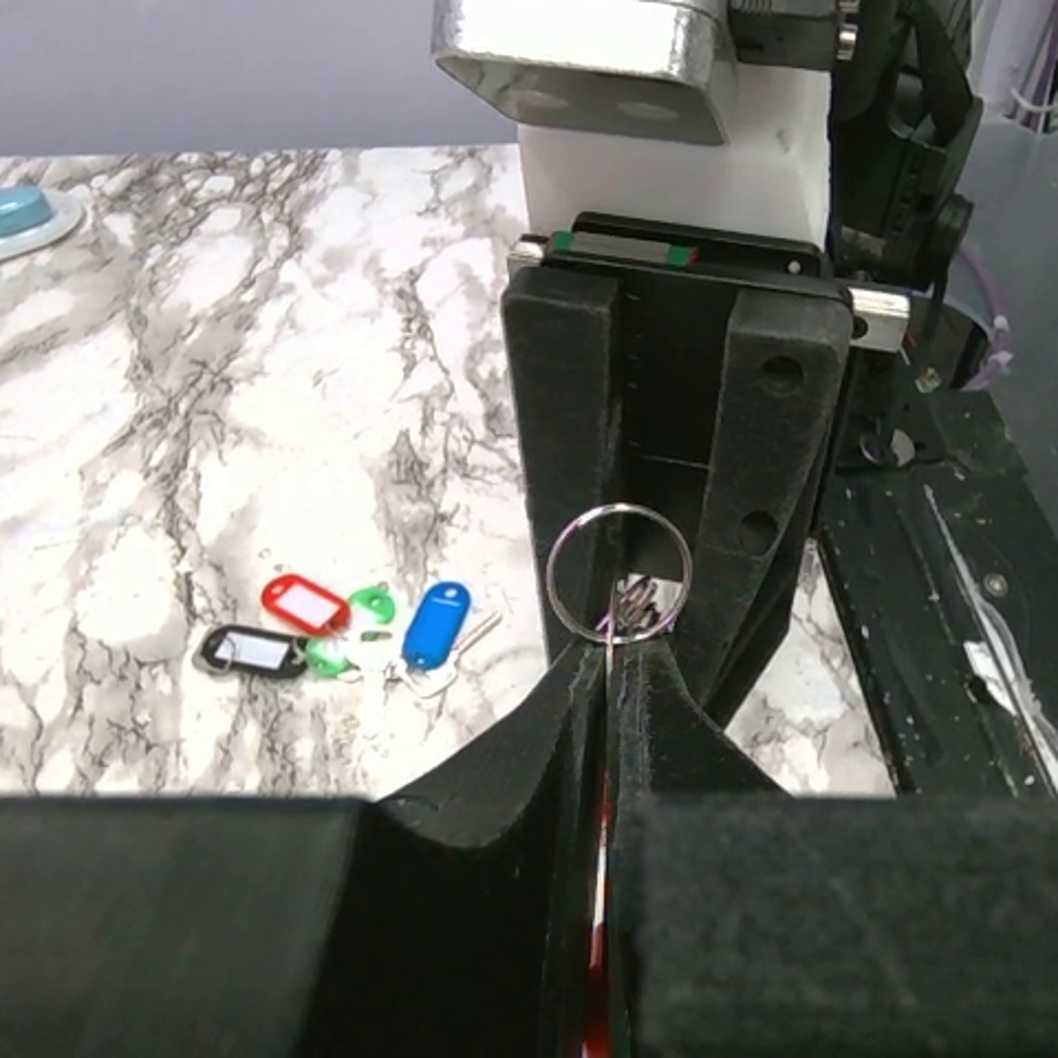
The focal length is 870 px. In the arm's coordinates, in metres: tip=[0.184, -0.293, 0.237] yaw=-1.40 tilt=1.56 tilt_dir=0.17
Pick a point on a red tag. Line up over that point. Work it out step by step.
Red tag: at (305, 605)
Going straight down, the gripper lands at: (615, 963)
Error right in the picture ≈ -0.147 m
Error up in the picture ≈ 0.150 m
Picture right, in the arm's axes = (cos(yaw), sin(yaw)) = (cos(-1.40), sin(-1.40)) = (0.170, -0.985)
Picture up, in the arm's axes = (-sin(yaw), cos(yaw)) = (0.985, 0.170)
Move = error right × picture right + error up × picture up = -0.147 × (0.170, -0.985) + 0.150 × (0.985, 0.170) = (0.123, 0.170) m
Target = tip + move = (0.184, -0.293) + (0.123, 0.170) = (0.307, -0.123) m
Distance to move = √(0.123² + 0.170²) = 0.210 m
Lined up before moving (within 0.02 m)? 0.210 ≥ 0.02, so no
